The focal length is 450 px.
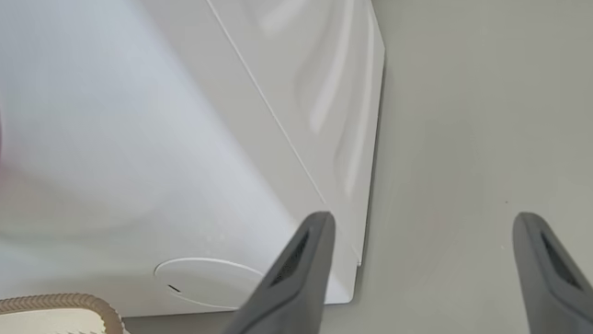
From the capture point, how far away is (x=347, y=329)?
42.0 cm

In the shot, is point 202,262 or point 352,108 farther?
point 352,108

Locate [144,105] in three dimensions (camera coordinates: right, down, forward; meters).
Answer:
(-0.076, -0.032, 0.256)

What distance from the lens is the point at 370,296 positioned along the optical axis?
1.414ft

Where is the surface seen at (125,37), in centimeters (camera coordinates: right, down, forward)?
(-7.5, -5.9, 22.2)

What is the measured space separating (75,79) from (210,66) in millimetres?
63

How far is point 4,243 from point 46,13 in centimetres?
25.8

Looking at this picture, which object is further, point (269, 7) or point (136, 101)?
point (269, 7)

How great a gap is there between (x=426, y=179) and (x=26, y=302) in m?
0.372

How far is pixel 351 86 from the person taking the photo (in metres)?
0.473

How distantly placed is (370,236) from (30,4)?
349mm

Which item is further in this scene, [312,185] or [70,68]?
[312,185]

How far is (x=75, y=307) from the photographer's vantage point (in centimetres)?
40.0

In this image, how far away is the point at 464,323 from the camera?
373 mm

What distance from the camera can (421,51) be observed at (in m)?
0.641

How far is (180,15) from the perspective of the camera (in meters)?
0.235

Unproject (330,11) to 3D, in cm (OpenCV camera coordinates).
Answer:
(3.2, -15.1, 43.7)

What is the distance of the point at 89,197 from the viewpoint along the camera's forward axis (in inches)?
13.23

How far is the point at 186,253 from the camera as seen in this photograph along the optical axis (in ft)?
1.245

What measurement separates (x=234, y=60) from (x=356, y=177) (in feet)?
0.724

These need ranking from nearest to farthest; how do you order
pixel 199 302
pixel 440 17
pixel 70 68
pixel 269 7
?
pixel 70 68, pixel 269 7, pixel 199 302, pixel 440 17

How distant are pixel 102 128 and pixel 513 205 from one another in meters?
0.355

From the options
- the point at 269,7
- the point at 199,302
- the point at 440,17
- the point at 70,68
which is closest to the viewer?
the point at 70,68
